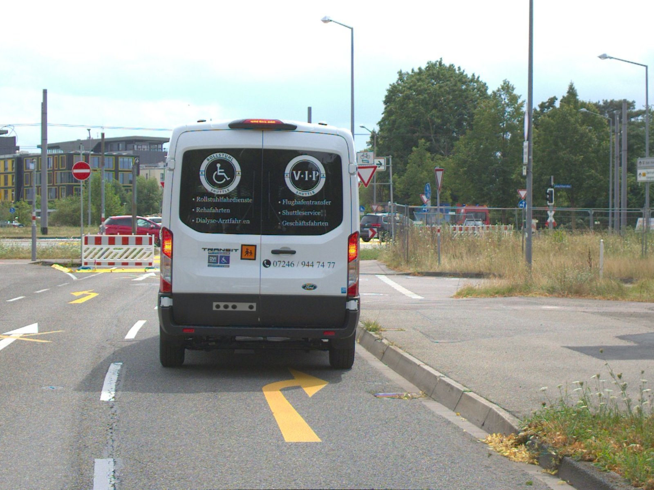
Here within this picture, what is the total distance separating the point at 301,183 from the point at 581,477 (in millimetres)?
5496

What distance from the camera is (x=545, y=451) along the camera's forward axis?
9000 millimetres

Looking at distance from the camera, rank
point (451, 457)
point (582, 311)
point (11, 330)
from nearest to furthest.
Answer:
point (451, 457) < point (11, 330) < point (582, 311)

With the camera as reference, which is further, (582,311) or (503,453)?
(582,311)

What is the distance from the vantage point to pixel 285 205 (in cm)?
1302

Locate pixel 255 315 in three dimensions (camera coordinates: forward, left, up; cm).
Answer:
(1311, 67, -65)

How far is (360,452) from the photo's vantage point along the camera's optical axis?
944 centimetres

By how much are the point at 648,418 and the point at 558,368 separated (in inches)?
172

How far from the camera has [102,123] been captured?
44.3 meters

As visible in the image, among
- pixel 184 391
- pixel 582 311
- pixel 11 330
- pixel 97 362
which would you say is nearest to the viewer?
pixel 184 391

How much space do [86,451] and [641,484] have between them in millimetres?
3677

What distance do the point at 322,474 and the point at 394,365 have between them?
6447 mm

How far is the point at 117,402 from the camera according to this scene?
11687 mm

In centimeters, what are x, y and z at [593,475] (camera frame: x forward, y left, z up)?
(816, -155, -133)

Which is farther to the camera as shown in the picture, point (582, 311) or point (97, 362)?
point (582, 311)

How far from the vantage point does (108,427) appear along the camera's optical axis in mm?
10396

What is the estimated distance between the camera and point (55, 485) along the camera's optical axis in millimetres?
8143

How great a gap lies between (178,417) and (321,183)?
3.21 metres

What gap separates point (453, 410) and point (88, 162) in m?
33.9

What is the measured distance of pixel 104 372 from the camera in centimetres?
1392

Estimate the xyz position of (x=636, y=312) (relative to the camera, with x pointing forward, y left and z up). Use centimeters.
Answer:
(2146, -473, -103)

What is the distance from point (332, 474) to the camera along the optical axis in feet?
28.3
